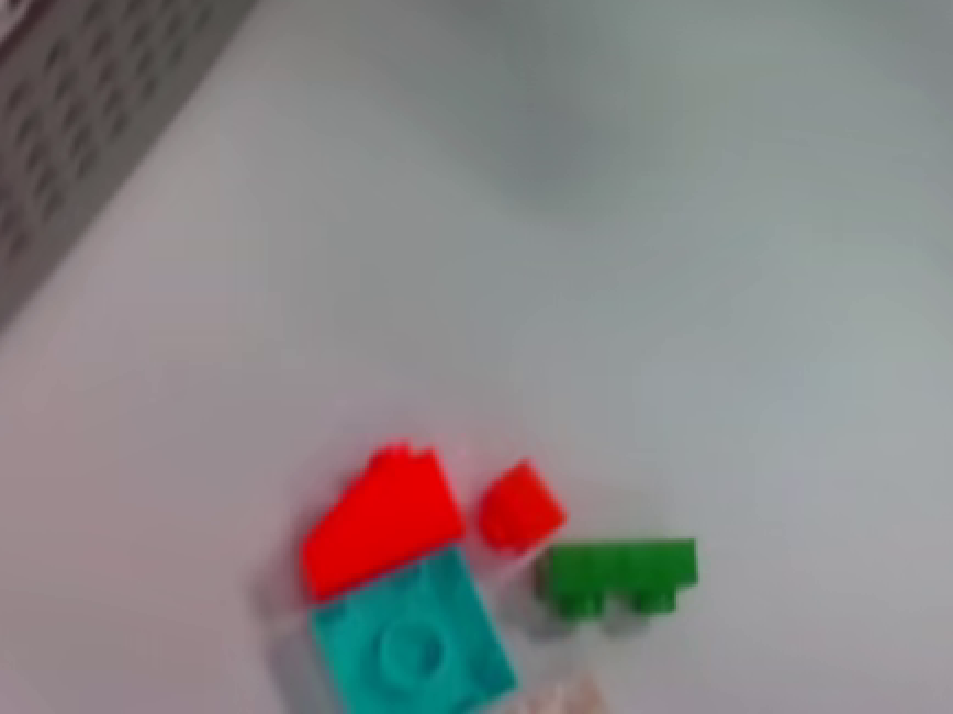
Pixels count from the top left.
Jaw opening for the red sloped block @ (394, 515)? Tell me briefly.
Best guess: 19 millimeters.

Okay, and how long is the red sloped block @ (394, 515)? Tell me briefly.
Somewhere around 31 millimeters.

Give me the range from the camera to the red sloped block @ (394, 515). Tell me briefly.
Depth: 271 millimeters.

